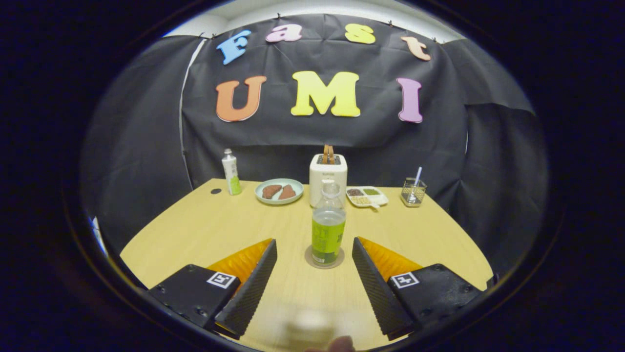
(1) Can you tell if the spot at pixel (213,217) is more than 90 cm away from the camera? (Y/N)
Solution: N
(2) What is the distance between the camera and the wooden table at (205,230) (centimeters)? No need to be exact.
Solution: Around 36 cm.
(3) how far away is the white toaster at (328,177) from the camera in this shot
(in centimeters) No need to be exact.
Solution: 45 cm from the camera.
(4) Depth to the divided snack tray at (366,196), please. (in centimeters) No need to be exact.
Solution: About 57 cm.
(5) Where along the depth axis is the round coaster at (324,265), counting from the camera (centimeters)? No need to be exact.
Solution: It's 30 cm away.
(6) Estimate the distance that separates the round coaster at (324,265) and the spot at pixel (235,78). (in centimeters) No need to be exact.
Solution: Somewhere around 104 cm.
